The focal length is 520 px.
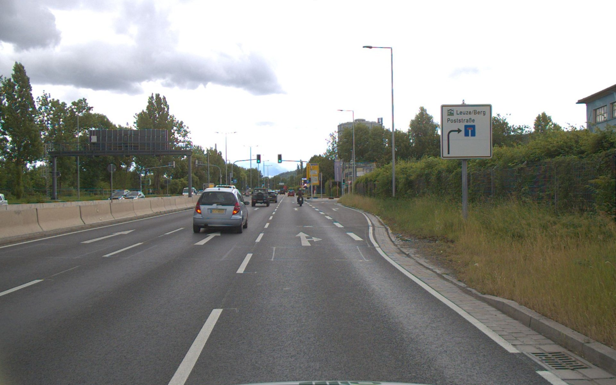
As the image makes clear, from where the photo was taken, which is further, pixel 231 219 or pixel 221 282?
pixel 231 219

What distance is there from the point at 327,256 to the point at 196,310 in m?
5.79

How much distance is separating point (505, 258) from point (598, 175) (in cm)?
479

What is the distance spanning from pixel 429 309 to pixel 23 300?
553 cm

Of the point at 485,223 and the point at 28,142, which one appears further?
the point at 28,142

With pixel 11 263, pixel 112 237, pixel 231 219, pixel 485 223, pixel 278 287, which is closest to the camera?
pixel 278 287

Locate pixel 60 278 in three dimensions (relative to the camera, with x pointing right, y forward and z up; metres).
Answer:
(-4.31, 8.84, -1.45)

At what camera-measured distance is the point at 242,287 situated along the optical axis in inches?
322

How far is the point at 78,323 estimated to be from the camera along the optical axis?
5.97 m

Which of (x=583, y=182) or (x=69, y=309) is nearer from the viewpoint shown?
(x=69, y=309)

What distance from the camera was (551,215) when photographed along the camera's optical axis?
1387 cm

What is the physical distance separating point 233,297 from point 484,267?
15.3ft

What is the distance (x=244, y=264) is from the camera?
1089cm

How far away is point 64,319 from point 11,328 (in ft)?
1.89

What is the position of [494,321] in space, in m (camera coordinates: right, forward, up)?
(2.17, 6.19, -1.51)

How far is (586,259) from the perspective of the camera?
6.89 metres

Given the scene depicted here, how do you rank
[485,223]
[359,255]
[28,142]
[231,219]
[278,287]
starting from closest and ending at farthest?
[278,287]
[359,255]
[485,223]
[231,219]
[28,142]

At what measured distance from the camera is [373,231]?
65.6 ft

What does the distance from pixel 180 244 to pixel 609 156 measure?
11.4m

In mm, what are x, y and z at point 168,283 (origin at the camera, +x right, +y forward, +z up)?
(-2366, 8509, -1471)

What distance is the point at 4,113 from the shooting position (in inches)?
2152

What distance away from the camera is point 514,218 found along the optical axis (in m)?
14.4

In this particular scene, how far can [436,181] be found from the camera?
1132 inches
